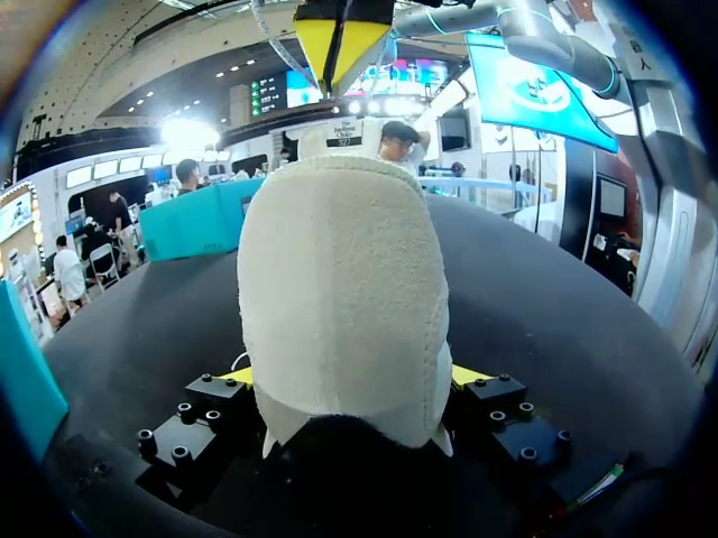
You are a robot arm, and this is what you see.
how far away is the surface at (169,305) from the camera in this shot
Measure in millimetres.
243 mm
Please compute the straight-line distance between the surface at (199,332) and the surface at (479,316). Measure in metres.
0.265 m
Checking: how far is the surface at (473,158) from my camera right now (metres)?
4.130 m
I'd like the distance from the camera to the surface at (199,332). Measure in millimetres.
192 mm
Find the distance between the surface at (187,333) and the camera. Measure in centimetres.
19.0 cm
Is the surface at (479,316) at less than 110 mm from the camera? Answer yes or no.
No
